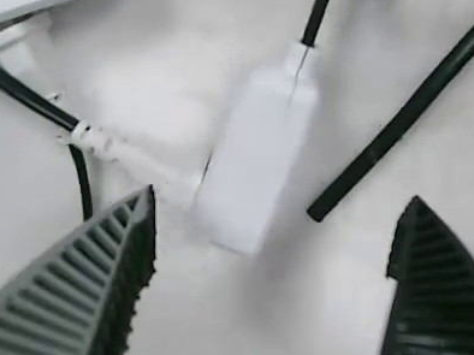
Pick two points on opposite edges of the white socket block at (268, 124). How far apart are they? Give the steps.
Physical span ≈ 5.7 cm
Opposite edges: (218, 245), (302, 45)
Apparent span = √((302 − 218)² + (245 − 45)²) = 217 px
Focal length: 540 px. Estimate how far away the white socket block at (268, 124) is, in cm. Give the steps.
Depth = focal length × physical span / apparent span = 540 × 5.7 / 217 = 14.2 cm
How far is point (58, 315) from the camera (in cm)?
9.1
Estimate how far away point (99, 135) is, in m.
0.15
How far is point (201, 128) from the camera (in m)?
0.14
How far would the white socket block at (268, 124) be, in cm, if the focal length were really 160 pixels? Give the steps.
Depth = focal length × physical span / apparent span = 160 × 5.7 / 217 = 4.2 cm
